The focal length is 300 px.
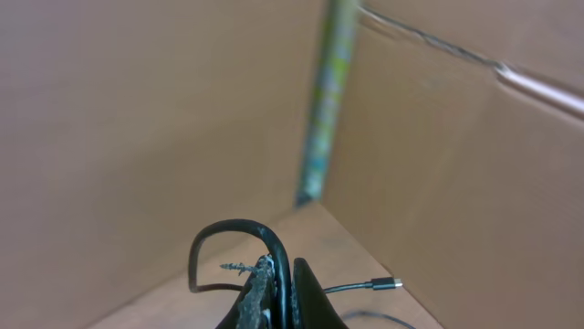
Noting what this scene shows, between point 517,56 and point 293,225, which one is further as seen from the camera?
point 293,225

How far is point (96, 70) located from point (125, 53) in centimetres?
3.2

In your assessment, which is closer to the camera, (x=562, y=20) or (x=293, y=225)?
(x=562, y=20)

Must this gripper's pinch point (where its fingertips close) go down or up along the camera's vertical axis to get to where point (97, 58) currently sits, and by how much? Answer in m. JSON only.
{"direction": "up", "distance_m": 0.135}

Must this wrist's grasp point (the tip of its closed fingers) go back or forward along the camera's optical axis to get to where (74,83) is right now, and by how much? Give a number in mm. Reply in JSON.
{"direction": "forward", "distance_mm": 189}

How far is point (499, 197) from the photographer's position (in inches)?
13.77

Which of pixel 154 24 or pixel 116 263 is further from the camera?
pixel 116 263

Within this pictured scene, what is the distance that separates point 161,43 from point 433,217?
1.422 ft

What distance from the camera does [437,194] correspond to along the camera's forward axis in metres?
0.425

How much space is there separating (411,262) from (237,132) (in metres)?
0.386

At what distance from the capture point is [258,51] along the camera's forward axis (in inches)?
15.33

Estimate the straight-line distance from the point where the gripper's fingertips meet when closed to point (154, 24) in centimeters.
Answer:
29.6

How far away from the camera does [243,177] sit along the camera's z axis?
525mm

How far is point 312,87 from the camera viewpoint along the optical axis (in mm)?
499

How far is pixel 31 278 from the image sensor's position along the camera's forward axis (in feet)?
1.245

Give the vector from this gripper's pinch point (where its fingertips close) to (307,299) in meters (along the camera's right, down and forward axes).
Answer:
(0.004, -0.005, -0.030)

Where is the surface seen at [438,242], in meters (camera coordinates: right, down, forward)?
(0.234, 0.125, 0.462)

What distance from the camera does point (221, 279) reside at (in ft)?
1.892

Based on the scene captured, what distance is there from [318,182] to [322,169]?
49mm

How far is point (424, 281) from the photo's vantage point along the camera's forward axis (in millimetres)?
528

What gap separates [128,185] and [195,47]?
7.92 inches

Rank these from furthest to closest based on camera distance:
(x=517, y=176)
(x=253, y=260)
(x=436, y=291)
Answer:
(x=253, y=260) > (x=436, y=291) > (x=517, y=176)

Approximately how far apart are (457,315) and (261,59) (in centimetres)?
51.9

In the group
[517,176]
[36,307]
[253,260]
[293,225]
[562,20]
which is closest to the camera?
[562,20]

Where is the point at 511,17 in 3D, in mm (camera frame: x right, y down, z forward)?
(212, -139, 281)

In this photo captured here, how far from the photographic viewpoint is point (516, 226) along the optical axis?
34.7 cm

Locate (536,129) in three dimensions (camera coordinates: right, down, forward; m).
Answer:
(0.248, -0.034, 0.295)
